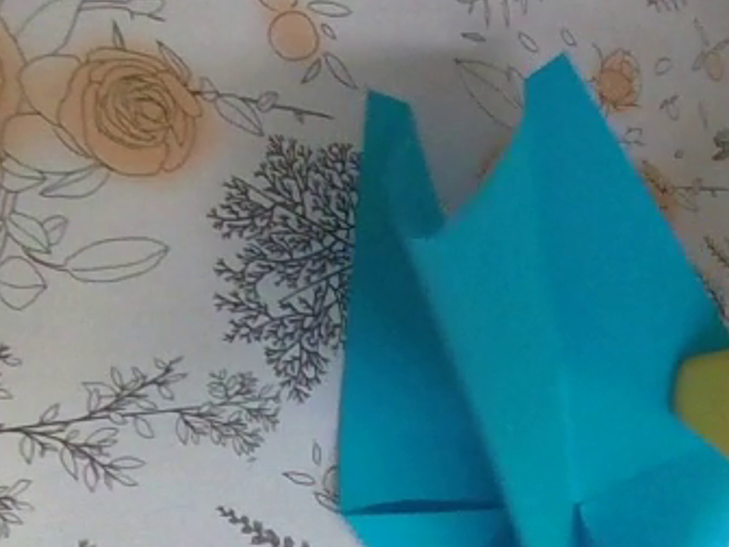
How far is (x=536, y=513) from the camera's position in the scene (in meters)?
0.181

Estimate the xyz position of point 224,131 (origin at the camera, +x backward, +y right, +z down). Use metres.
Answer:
(-0.190, -0.030, -0.030)

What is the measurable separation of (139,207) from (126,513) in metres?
0.062

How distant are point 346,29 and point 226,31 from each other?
0.030 meters

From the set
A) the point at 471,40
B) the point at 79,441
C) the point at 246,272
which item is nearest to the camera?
the point at 79,441

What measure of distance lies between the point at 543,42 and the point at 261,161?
0.312ft

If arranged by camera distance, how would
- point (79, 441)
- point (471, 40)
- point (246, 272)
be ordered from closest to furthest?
point (79, 441), point (246, 272), point (471, 40)

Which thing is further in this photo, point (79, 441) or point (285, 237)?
point (285, 237)

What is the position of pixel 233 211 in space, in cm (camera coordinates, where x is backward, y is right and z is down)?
(-18.8, -2.8, -1.3)

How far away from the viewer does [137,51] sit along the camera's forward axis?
0.600 ft

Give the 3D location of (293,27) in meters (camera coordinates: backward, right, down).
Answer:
(-0.202, -0.016, -0.056)

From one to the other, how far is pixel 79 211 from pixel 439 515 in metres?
0.104

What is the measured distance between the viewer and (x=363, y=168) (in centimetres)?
20.6

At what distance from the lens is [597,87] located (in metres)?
0.249

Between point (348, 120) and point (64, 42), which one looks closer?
point (64, 42)

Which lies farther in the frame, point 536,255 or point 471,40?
point 471,40

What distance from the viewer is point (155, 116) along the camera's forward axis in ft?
0.599

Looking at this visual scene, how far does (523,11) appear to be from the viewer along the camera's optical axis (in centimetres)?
23.8

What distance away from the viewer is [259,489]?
182mm

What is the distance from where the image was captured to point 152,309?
0.177m

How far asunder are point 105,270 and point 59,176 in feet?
0.064

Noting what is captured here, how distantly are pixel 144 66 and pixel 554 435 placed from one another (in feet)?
0.389

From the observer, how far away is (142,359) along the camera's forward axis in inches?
6.86
